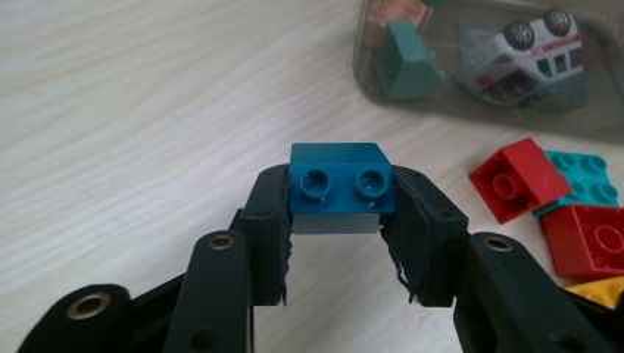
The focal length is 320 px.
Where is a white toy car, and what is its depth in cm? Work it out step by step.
Position in the image: (514, 68)
Endpoints: (501, 30), (549, 94)
Size in the image = √((549 − 501)² + (94 − 30)²) = 80 px
Actual size ≈ 4.5 cm
Depth = focal length × actual size / size in the image = 320 × 4.5 / 80 = 18.0 cm
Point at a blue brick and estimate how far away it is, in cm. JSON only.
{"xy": [582, 168], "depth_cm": 16.7}
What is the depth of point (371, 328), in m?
0.144
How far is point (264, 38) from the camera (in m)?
0.217
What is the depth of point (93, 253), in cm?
14.9
